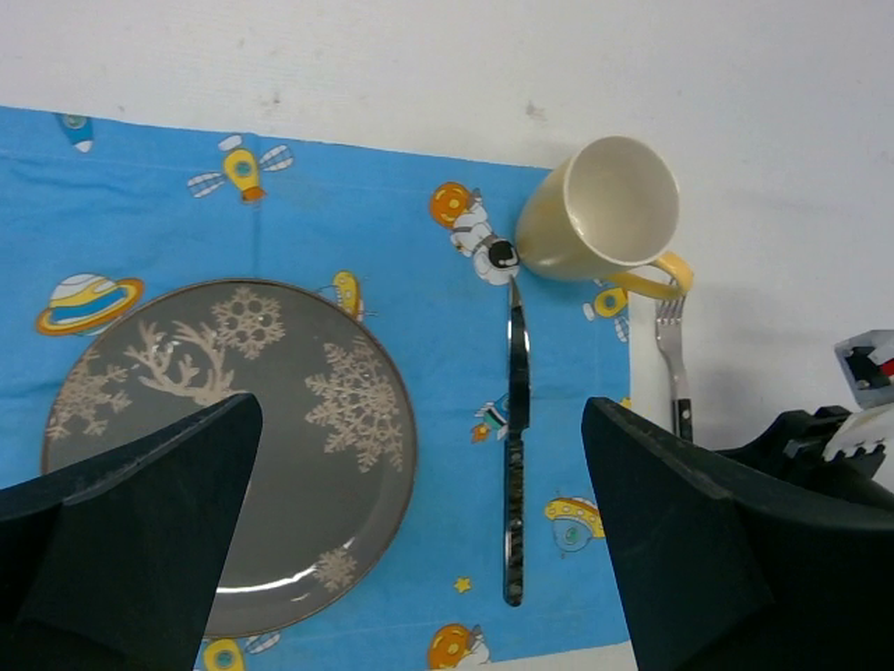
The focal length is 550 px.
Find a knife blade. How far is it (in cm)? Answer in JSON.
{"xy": [520, 348], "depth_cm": 40.0}
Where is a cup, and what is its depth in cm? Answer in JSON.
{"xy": [601, 217], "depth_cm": 36.8}
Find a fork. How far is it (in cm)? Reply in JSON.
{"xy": [668, 311], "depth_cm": 44.0}
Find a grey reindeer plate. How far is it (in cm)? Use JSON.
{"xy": [330, 488], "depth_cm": 34.9}
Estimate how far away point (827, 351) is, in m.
0.482
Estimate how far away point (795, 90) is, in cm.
50.0
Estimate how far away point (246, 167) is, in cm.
35.9
